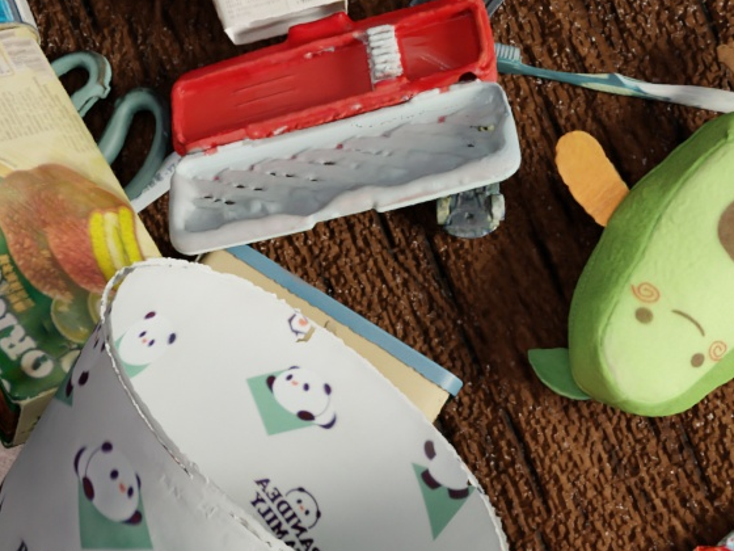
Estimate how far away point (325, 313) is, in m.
0.685
